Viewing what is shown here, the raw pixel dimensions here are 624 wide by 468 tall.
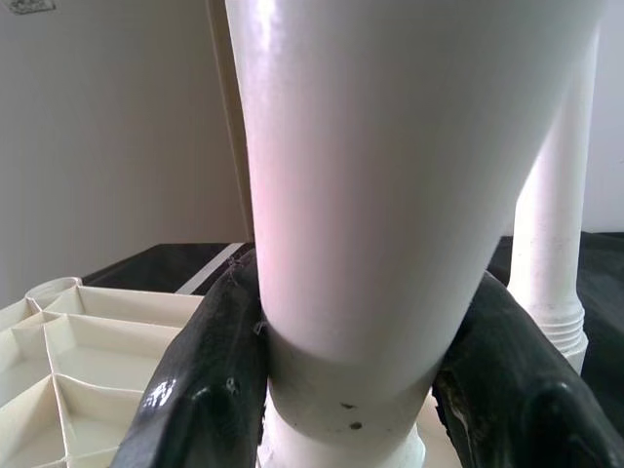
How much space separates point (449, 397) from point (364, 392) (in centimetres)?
1.4

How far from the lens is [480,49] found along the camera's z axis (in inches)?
1.82

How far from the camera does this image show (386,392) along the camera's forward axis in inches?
2.54

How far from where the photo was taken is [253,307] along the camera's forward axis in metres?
0.066

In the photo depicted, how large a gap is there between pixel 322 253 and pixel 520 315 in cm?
3.5

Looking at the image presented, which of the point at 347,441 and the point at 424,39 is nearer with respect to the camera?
the point at 424,39

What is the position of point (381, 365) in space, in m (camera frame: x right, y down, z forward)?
(0.011, 0.021, 0.060)

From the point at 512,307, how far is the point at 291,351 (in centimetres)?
3.7

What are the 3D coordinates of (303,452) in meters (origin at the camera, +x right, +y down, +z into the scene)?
(-0.002, 0.045, 0.078)

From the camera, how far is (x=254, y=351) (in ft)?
0.205

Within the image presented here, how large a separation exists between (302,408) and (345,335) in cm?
2.2

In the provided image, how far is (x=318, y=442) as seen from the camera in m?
0.074

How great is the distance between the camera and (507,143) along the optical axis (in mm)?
55

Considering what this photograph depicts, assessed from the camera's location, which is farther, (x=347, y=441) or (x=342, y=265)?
(x=347, y=441)

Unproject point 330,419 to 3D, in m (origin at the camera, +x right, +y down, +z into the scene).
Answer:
(0.003, 0.034, 0.069)

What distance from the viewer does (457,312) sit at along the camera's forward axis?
6.1cm

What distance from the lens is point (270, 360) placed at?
7.0cm

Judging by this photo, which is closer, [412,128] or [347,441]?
[412,128]

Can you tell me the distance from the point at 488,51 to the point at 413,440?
0.078m

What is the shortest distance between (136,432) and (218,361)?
0.015 meters

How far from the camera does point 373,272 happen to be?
2.06 inches
